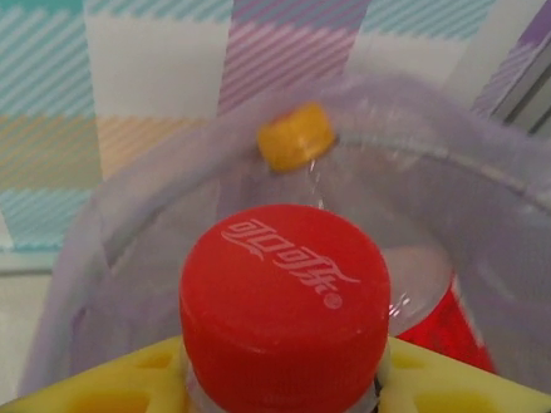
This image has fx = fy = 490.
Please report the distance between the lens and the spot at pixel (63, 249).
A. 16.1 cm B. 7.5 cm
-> A. 16.1 cm
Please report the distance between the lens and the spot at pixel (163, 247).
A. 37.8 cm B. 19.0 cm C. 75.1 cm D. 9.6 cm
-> B. 19.0 cm
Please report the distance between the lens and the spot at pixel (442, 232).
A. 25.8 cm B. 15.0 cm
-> A. 25.8 cm
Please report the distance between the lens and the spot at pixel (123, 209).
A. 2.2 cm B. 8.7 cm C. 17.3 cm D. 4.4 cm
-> C. 17.3 cm
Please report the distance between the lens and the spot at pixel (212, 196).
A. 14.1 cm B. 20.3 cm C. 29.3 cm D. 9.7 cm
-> B. 20.3 cm
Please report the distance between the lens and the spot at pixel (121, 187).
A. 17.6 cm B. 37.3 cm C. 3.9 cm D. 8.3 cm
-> A. 17.6 cm
